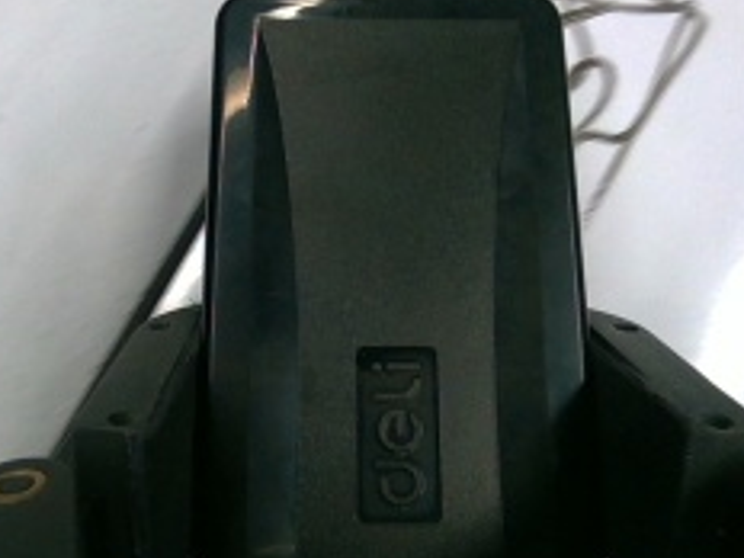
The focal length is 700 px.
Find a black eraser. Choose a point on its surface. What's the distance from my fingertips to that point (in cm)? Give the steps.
Where the fingertips would meet: at (383, 360), depth ≈ 11.4 cm
Black eraser: at (389, 347), depth ≈ 7.7 cm
Ahead = object depth − fingertip depth = 7.7 − 11.4 = -3.7 cm
Right of the fingertips ≈ -0.2 cm
Down from the fingertips ≈ -0.4 cm
Distance = √(ahead² + right² + down²) = √((-3.7)² + (-0.2)² + (-0.4)²) = 3.7 cm
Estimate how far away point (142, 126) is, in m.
0.135
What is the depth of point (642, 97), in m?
0.126
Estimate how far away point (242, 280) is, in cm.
8.0
